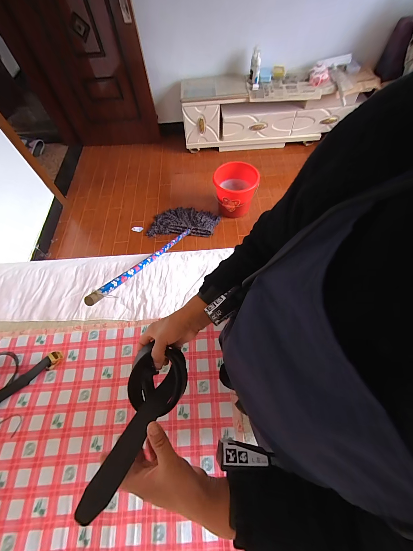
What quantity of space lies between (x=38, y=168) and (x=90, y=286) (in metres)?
1.25

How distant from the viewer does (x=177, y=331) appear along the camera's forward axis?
38.4 cm

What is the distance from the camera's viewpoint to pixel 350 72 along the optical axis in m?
1.56

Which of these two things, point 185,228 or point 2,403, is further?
point 185,228

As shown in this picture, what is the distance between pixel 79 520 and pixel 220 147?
2210 mm

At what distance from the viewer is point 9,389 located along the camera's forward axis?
2.491 ft

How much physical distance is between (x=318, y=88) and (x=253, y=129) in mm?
494

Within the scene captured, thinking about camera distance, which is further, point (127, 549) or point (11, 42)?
point (11, 42)

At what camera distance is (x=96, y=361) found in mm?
798

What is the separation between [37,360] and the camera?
0.80m

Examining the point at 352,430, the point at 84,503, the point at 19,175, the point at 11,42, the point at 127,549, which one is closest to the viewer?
the point at 352,430

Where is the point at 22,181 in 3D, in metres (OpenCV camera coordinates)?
(-1.237, -0.633, 1.535)

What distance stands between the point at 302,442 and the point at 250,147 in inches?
85.94

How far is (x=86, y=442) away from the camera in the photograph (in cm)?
68.9

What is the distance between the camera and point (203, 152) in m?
2.01

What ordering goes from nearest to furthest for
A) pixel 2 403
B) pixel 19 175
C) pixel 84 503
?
1. pixel 84 503
2. pixel 2 403
3. pixel 19 175

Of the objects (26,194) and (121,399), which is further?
(26,194)

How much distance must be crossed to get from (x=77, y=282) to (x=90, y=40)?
1.88 meters

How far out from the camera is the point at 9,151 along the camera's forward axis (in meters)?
1.42

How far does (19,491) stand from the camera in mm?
636

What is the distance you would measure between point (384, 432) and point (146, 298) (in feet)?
2.73

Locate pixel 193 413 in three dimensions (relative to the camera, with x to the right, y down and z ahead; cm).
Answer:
(-4.1, 42.4, 70.5)

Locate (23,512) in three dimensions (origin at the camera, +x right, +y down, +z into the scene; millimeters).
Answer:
(-493, 640, 618)
